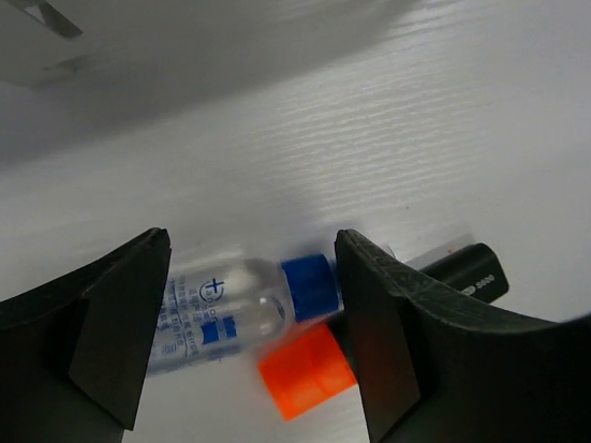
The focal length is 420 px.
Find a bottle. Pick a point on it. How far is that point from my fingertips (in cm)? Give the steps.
Where the fingertips would meet: at (250, 237), depth ~ 14.9 cm
Bottle: at (224, 309), depth ~ 16.8 cm
Ahead = object depth - fingertip depth = 16.8 - 14.9 = 1.9 cm
Right of the fingertips ~ -1.1 cm
Down from the fingertips ~ 3.1 cm
Total distance = sqrt(ahead**2 + right**2 + down**2) = sqrt(1.9**2 + (-1.1)**2 + 3.1**2) = 3.8 cm
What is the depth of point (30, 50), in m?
0.12
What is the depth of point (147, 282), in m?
0.13
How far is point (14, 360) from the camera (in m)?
0.06
